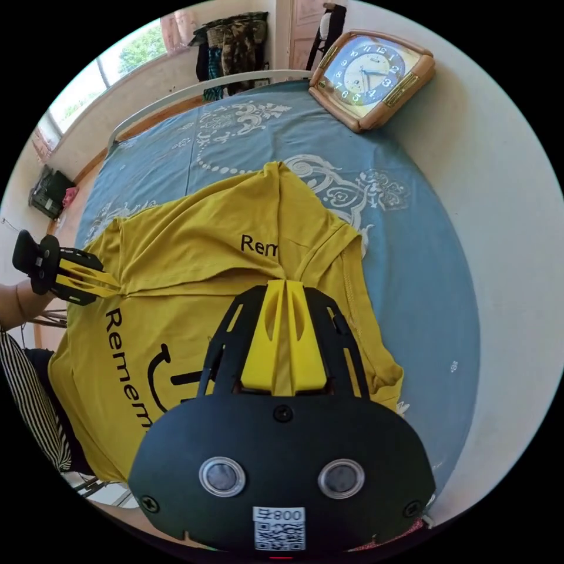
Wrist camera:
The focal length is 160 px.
**Question:** The spot at pixel column 365, row 212 from the spot at pixel column 373, row 376, distance? Measure in centimetres. Digits only.
**Answer:** 25.7

**Question:** Any idea how far the spot at pixel column 235, row 205 is from the spot at pixel column 160, row 286? Measure in centimetres. Digits only.
**Answer:** 16.8

**Question:** the depth at the spot at pixel column 221, row 266? Measure in centimetres. Digits only.
**Answer:** 21.2

**Question:** What is the distance between the camera and the spot at pixel column 160, row 286? Measure in centimetres. Digits only.
**Answer:** 20.4

**Question:** Estimate how far from the lens the spot at pixel column 365, row 212 is. Measure in centimetres. Digits only.
**Answer:** 24.3

**Question:** What is the Euclidean distance between the spot at pixel column 139, row 254 and the spot at pixel column 200, row 219? Measure in centimetres. Digits only.
**Answer:** 12.8

**Question:** distance camera the spot at pixel column 200, row 219
Measure in centimetres. Digits only.
**Answer:** 22.1

**Question:** Need to know how much deeper the spot at pixel column 235, row 205 is than the spot at pixel column 373, row 376. Measure in centimetres. Digits only.
**Answer:** 4.0

